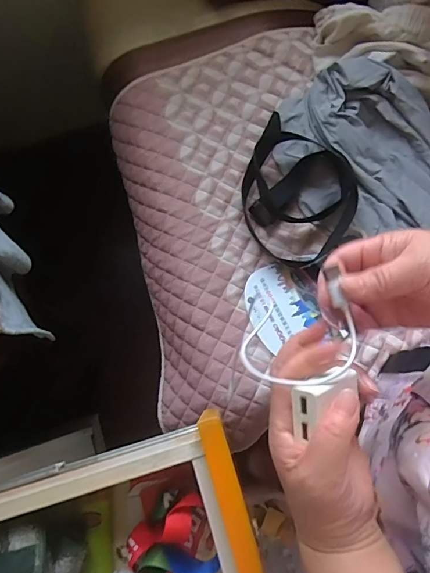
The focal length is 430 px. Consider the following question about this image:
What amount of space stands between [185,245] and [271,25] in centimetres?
45.6

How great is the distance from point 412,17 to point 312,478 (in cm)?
76.8

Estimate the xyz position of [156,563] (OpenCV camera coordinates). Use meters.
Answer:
(-0.063, 0.297, 0.456)

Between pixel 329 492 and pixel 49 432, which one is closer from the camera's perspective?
pixel 329 492

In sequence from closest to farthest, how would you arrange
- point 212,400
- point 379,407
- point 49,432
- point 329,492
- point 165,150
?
point 329,492, point 379,407, point 212,400, point 165,150, point 49,432

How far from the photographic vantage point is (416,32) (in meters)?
0.725

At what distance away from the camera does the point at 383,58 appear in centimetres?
72.3

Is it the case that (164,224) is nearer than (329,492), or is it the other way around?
(329,492)

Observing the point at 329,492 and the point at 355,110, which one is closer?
the point at 329,492

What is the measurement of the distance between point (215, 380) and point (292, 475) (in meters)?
0.435

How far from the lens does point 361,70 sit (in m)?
0.717

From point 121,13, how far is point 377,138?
0.561 metres

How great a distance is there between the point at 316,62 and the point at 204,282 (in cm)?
44.2

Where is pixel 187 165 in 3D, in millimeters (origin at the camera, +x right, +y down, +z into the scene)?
(-47, -209, 757)

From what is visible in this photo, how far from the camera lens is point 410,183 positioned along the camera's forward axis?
0.733 meters

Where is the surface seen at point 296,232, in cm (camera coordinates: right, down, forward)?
(14.0, -9.1, 73.9)

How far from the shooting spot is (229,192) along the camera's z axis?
2.448ft

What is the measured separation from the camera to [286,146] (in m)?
0.753

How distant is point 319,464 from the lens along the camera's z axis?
244mm

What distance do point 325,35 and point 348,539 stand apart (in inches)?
30.50

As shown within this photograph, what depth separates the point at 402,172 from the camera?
2.419ft

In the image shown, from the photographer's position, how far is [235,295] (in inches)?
28.13

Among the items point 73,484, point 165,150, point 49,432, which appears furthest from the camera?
point 49,432
